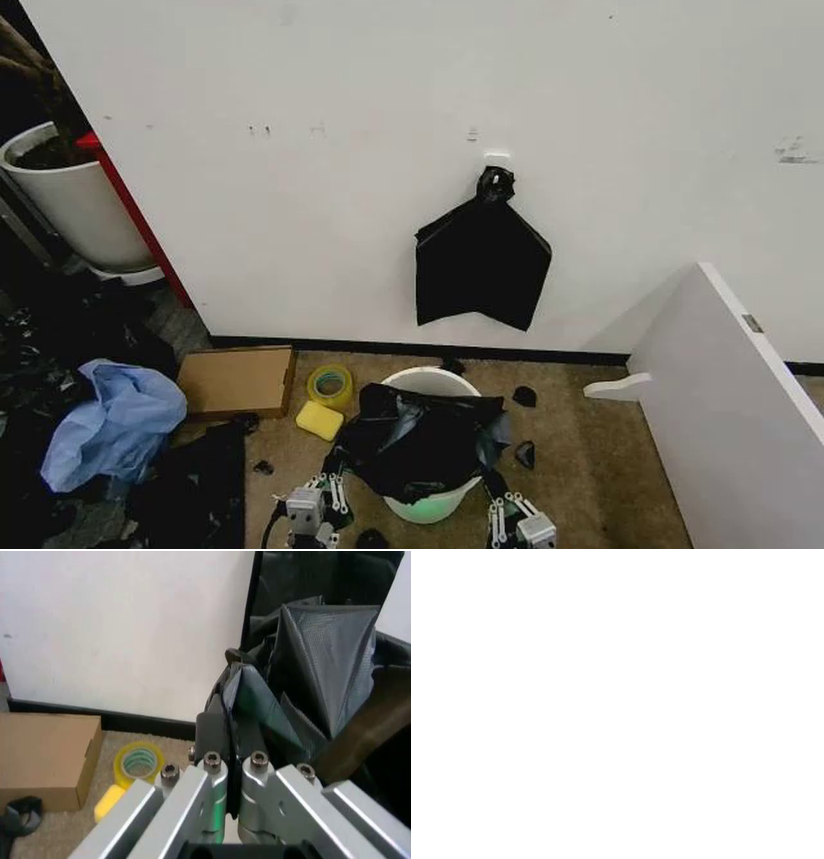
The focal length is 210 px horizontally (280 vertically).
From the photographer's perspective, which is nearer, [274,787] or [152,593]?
[274,787]

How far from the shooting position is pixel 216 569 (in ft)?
1.447

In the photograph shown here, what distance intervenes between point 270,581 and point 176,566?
0.202 meters

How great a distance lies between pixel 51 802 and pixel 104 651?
256 mm

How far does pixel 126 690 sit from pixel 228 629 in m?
0.273

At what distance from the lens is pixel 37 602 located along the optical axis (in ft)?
1.438

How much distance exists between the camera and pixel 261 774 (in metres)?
0.091

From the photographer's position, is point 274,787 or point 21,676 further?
point 21,676

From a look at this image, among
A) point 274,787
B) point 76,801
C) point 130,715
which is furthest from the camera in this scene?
point 130,715

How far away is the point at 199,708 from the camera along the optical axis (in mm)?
545

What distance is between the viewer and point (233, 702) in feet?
0.425

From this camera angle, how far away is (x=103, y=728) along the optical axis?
1.777 ft

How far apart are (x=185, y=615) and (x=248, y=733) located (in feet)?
1.308

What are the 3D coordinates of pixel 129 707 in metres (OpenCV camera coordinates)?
(-0.189, 0.004, 0.534)

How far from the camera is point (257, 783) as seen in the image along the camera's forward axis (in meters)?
0.089

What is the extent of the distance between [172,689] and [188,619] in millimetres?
134

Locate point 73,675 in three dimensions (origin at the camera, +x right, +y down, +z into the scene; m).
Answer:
(-0.312, -0.053, 0.500)

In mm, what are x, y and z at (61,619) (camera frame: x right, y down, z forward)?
(-310, -140, 453)

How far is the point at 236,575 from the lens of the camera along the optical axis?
1.463 feet

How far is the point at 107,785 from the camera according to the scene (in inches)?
17.80

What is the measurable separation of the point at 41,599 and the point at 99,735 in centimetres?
24.6

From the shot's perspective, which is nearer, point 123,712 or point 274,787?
point 274,787

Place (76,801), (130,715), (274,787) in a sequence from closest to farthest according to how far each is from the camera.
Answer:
1. (274,787)
2. (76,801)
3. (130,715)
